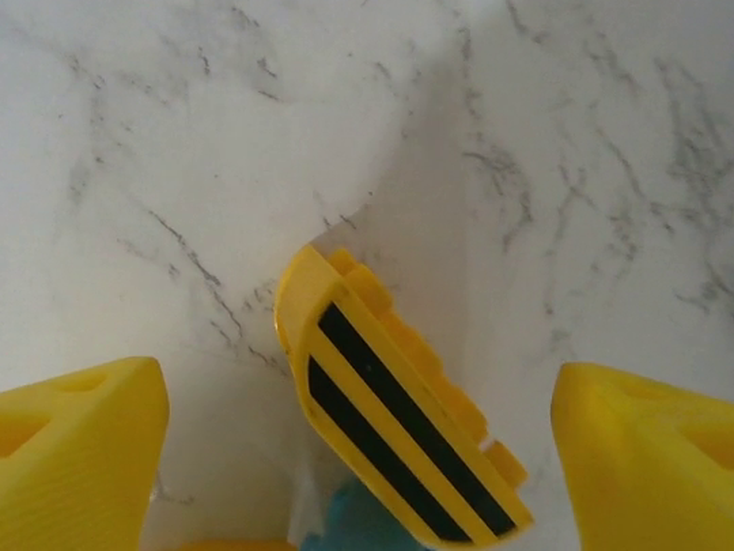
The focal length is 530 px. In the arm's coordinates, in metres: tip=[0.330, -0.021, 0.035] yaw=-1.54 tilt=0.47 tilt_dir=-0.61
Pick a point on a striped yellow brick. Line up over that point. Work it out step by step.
Striped yellow brick: pixel (390, 429)
Where the gripper would land: (359, 388)
Error right in the picture ≈ 0.003 m
Error up in the picture ≈ -0.004 m
Picture right, in the arm's axes = (cos(yaw), sin(yaw)) = (cos(-1.54), sin(-1.54)) = (0.031, -1.000)
Picture up, in the arm's axes = (-sin(yaw), cos(yaw)) = (1.000, 0.031)
Move = error right · picture right + error up · picture up = 0.003 · (0.031, -1.000) + (-0.004) · (1.000, 0.031) = (-0.004, -0.003) m
New position = tip + move = (0.330, -0.021) + (-0.004, -0.003) = (0.326, -0.024) m
Length of the move = √((-0.004)² + (-0.003)²) = 0.005 m
Lined up to begin with (within 0.02 m)? 0.005 < 0.02, so yes
